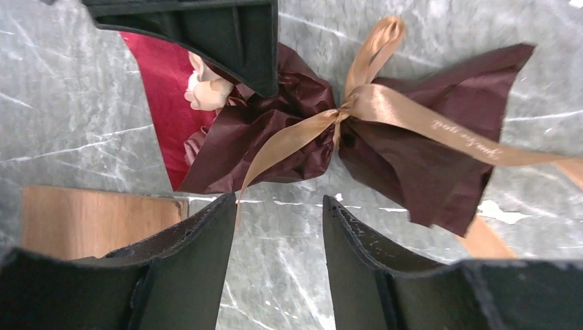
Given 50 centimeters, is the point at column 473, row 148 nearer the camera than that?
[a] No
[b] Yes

b

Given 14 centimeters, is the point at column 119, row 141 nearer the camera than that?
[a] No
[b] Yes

a

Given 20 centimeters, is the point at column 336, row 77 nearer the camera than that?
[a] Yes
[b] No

b

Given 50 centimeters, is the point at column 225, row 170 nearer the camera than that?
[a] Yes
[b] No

a

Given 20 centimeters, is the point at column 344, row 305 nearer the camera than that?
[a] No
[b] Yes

b

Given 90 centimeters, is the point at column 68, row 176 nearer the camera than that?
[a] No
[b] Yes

b

